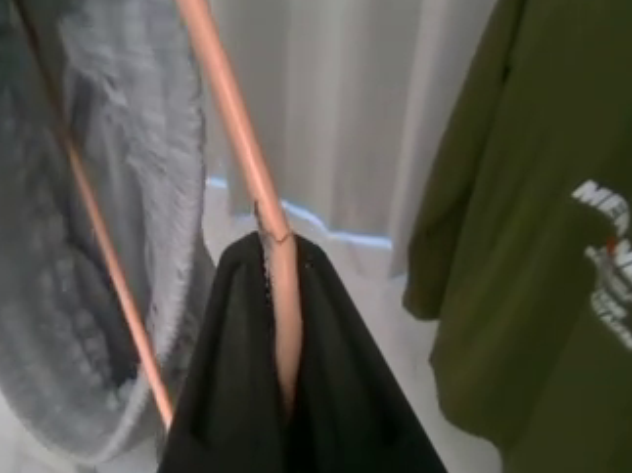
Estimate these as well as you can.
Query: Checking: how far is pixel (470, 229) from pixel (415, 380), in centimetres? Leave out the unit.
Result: 66.6
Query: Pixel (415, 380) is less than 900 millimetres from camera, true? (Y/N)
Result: N.
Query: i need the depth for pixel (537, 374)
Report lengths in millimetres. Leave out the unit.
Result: 635
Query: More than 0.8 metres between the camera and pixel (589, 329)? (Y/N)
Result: N.
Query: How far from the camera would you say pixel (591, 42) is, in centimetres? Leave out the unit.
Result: 49.4
